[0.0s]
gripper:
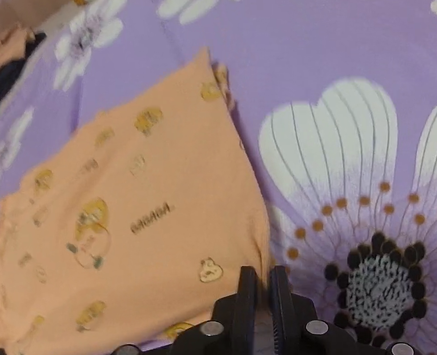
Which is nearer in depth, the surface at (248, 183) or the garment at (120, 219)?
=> The surface at (248, 183)
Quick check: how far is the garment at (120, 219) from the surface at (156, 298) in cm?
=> Approximately 5.9 cm
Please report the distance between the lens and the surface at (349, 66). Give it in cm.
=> Approximately 17.3 cm
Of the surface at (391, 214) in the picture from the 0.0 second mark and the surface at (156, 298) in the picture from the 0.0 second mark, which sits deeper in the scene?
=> The surface at (156, 298) in the picture from the 0.0 second mark
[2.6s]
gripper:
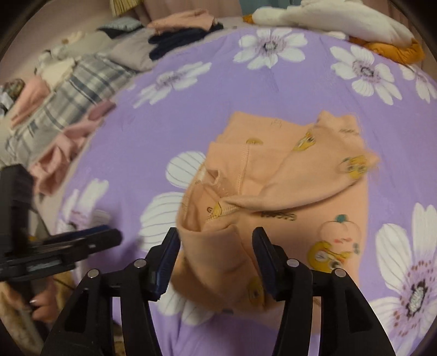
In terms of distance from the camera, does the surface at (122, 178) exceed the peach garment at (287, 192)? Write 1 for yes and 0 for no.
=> 1
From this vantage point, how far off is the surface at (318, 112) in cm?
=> Approximately 21.6 cm
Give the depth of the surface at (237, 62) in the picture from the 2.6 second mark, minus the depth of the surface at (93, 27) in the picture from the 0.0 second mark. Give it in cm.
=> -10.4 cm
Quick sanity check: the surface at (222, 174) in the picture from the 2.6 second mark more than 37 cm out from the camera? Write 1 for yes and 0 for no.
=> 0
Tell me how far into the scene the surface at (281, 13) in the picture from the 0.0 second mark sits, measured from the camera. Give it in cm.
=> Approximately 25.6 cm
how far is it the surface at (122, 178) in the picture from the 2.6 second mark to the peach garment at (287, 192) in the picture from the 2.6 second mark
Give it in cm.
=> Approximately 25.3 cm
